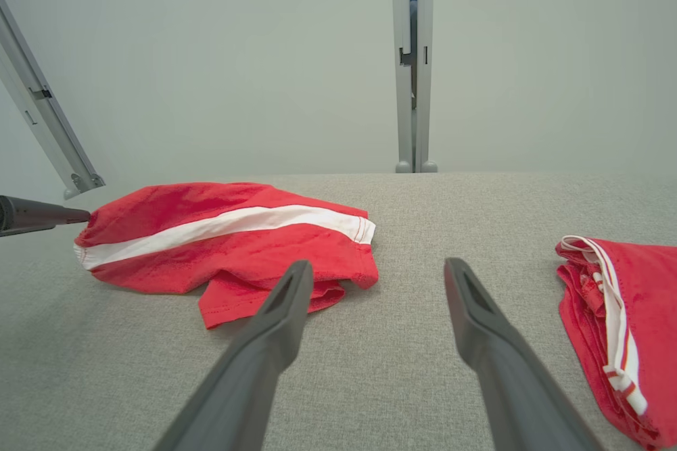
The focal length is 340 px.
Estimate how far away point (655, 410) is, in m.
0.185
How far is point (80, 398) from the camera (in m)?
0.255
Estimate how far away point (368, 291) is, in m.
0.306
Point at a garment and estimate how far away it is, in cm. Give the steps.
Position in the image: (180, 235)
Edge pixels: (81, 263), (370, 243)
Size in pixels = √((370 − 81)² + (263 − 243)²) = 290 px
True size ≈ 29.2 cm
Depth = focal length × true size ÷ size in pixels = 340 × 29.2 ÷ 290 = 34.2 cm
